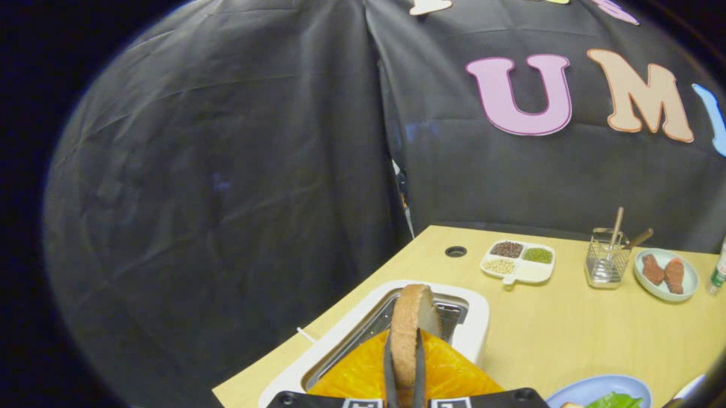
[request] What's the distance between the wooden table seen at [560, 325] and the white toaster seen at [473, 317]?
[reply] 26.8 centimeters
[request] What's the distance between the spot at [549, 297] and the spot at [273, 144]?
[reply] 72.6 centimeters
[request] What's the distance between the spot at [312, 184] and the spot at [548, 385]?
[reply] 71.1 centimeters
[request] What's the distance between the spot at [603, 284] and the spot at [482, 96]?
[reply] 72.3 centimeters
[request] I want the one farther from the camera, the spot at [548, 385] or the wooden table seen at [560, 325].
[reply] the wooden table seen at [560, 325]
[request] Nearer to camera: the spot at [549, 297], or the spot at [308, 363]?
[reply] the spot at [308, 363]
[request] Is the spot at [312, 184] nearer to the camera than the white toaster seen at [473, 317], or the other way round?
[reply] the white toaster seen at [473, 317]
